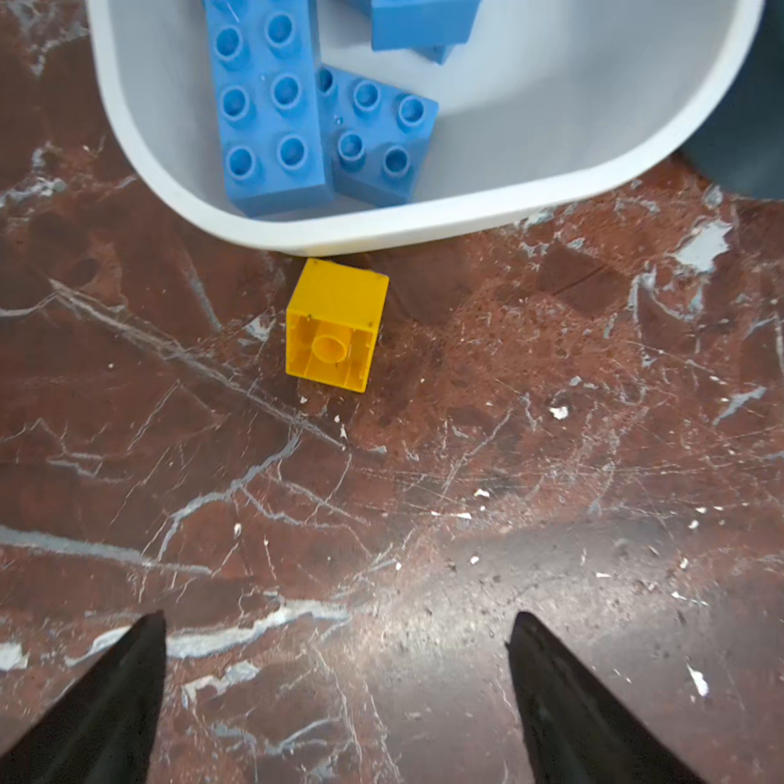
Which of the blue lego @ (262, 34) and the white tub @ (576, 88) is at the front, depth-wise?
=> The blue lego
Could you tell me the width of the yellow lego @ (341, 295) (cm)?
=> About 3.2 cm
